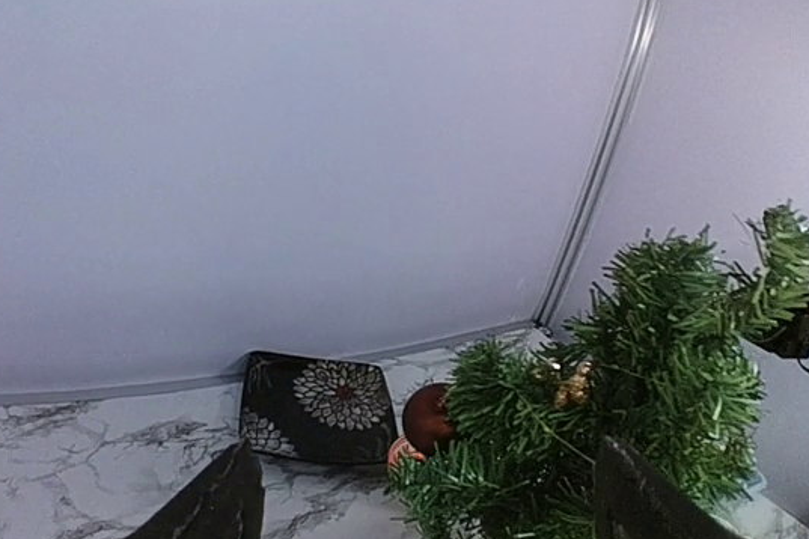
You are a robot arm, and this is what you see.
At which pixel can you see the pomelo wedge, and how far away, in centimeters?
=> This photo doesn't show any pomelo wedge.
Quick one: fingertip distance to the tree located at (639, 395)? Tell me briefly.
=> Estimated at 17.1 cm.
